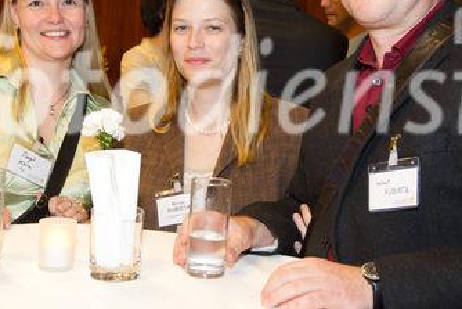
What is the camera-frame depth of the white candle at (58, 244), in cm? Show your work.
Edges: (58, 216), (58, 271)
True size across the view ≈ 11.5 cm
Size in the image = 271 - 216 = 55 px
Focal length ≈ 870 px
Distance = focal length · true size / size in the image = 870 · 11.5 / 55 = 181.9 cm
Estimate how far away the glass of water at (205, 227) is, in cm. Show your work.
Edges: (211, 176), (204, 278)
True size across the view ≈ 21.7 cm
Size in the image = √((211 - 204)² + (278 - 176)²) = 102 px
Distance = focal length · true size / size in the image = 870 · 21.7 / 102 = 185.1 cm
